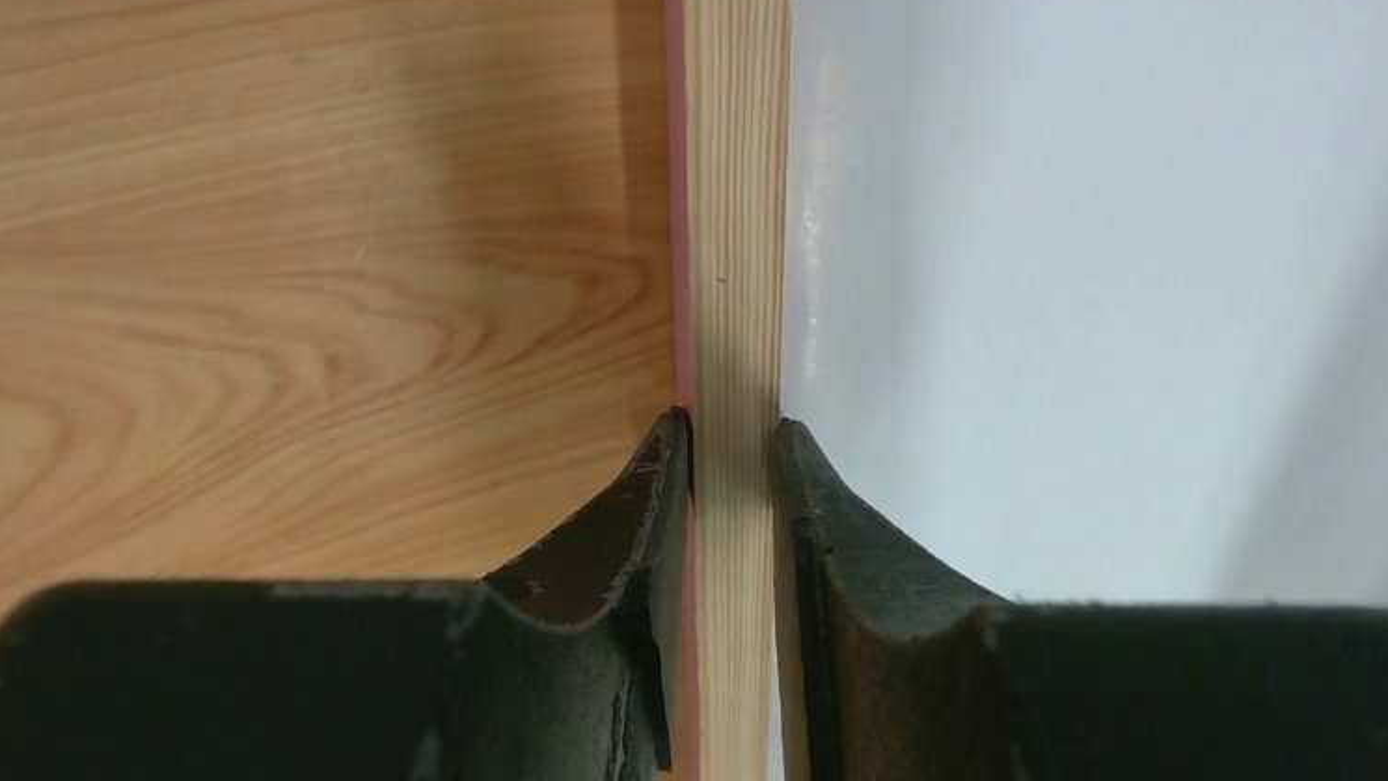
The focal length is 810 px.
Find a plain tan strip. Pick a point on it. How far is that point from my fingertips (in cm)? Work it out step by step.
Where the fingertips would meet: pixel (733, 436), depth ≈ 14.9 cm
Plain tan strip: pixel (740, 232), depth ≈ 12.9 cm
Ahead = object depth - fingertip depth = 12.9 - 14.9 = -2.0 cm
Right of the fingertips ≈ 0.1 cm
Down from the fingertips ≈ -3.5 cm
Distance = sqrt(ahead^2 + right^2 + down^2) = sqrt((-2.0)^2 + 0.1^2 + (-3.5)^2) = 4.0 cm
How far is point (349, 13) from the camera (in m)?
0.117
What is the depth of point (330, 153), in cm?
12.4
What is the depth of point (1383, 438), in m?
0.209
